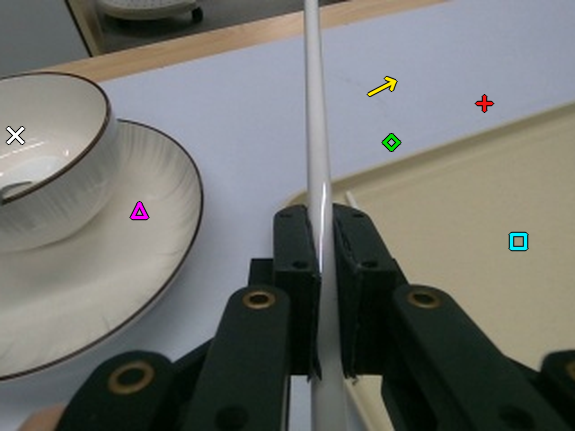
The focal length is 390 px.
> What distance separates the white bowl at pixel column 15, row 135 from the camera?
23.9 cm
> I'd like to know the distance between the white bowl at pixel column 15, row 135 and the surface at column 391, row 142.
25.5 cm
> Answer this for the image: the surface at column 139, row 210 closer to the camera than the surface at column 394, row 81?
Yes
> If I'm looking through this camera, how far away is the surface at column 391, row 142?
29.6 cm
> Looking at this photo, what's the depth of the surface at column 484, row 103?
32.3 cm
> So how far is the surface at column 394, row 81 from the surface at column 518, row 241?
17.9 cm
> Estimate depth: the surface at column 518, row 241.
23.6 cm
